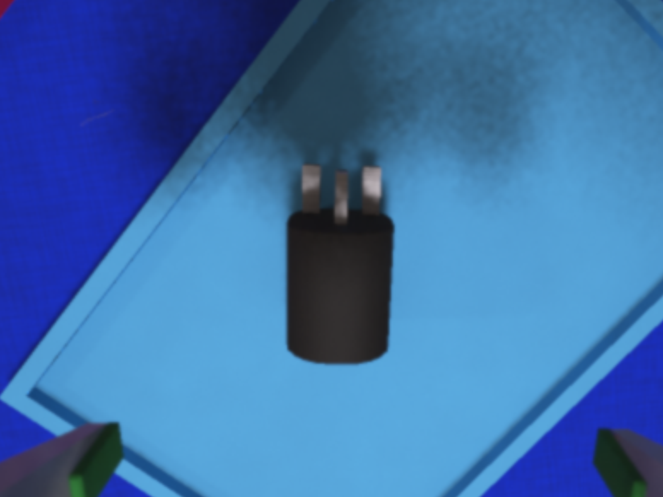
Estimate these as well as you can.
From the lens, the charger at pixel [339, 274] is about 20 cm away.
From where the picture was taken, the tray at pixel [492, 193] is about 24 cm away.
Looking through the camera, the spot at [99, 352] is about 25 cm away.
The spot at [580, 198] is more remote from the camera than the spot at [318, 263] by 4 cm.
